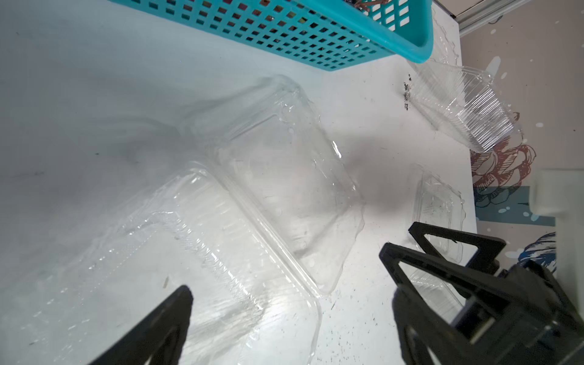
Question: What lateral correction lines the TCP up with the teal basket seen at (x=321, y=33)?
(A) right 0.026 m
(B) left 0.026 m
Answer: (A)

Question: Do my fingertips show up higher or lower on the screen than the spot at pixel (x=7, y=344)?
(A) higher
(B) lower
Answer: (A)

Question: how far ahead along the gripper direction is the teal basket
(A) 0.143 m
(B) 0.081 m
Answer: (A)

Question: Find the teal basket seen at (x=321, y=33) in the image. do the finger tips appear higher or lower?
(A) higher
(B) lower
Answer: (B)

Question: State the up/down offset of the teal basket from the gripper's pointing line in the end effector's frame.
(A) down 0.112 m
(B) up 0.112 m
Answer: (B)

